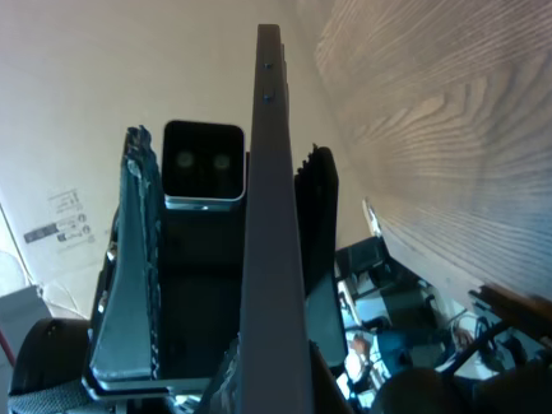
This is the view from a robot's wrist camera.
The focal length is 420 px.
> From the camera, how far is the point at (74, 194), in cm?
77.4 cm
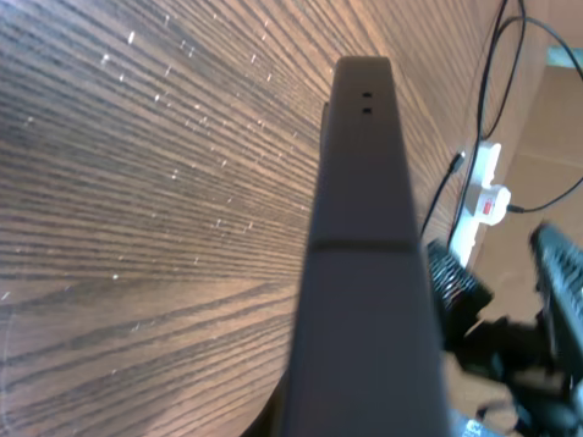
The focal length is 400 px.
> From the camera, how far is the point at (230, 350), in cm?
21.8 cm
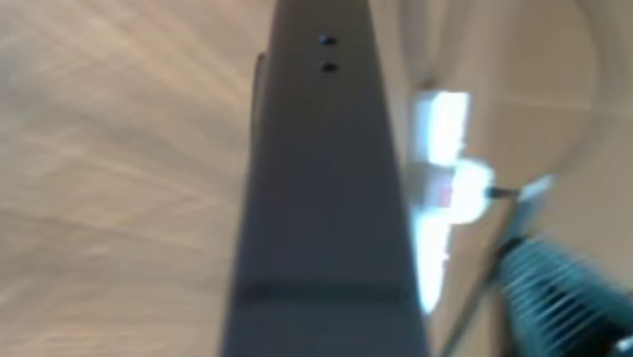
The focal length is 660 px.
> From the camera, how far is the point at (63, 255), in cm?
20.4 cm
